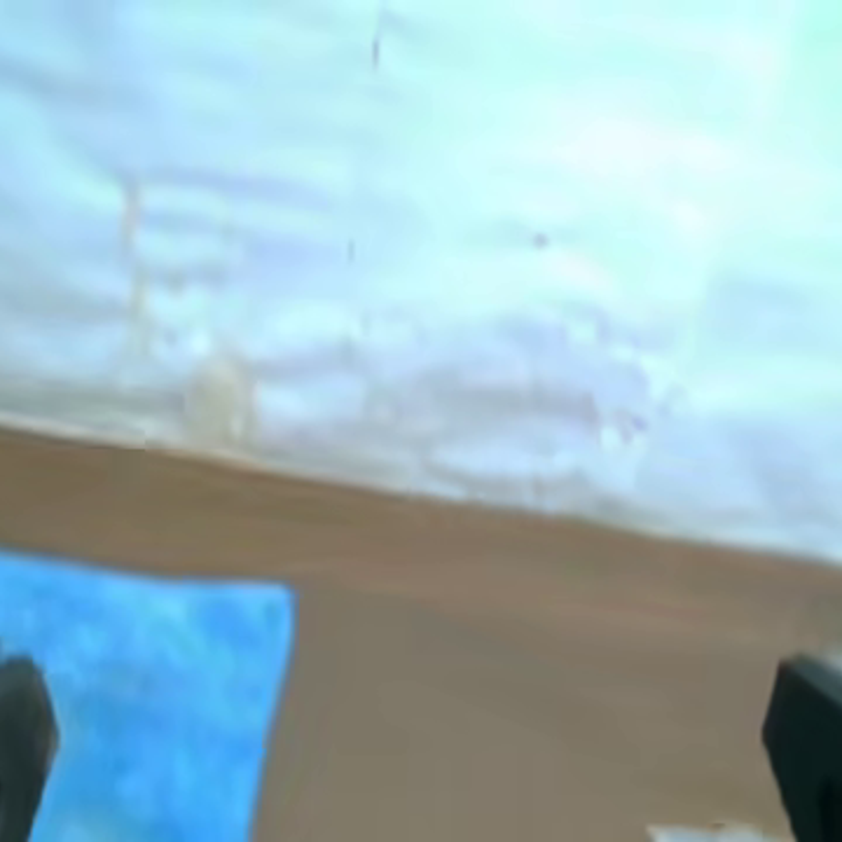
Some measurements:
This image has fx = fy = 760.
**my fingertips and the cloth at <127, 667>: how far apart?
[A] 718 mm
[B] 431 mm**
B

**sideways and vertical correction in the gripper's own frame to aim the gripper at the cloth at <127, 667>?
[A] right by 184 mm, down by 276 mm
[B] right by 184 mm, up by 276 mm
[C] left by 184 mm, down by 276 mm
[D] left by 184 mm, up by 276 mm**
C

